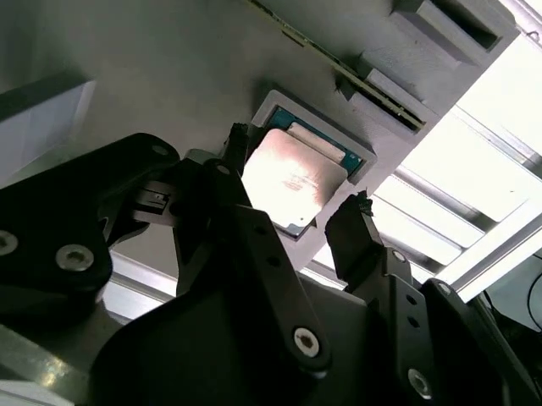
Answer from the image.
Input: Estimate the real-world distance between point [487, 153] and point [22, 13].
[a] 15 cm
[b] 22 cm
Output: [b]
Input: Tell me the distance from the viewpoint to point [512, 326].
[a] 143 cm
[b] 636 cm
[c] 302 cm
[d] 68 cm
Output: [a]
Input: Estimate the true distance between point [292, 30] and point [240, 226].
[a] 13 cm
[b] 20 cm
[c] 31 cm
[d] 8 cm
Output: [d]
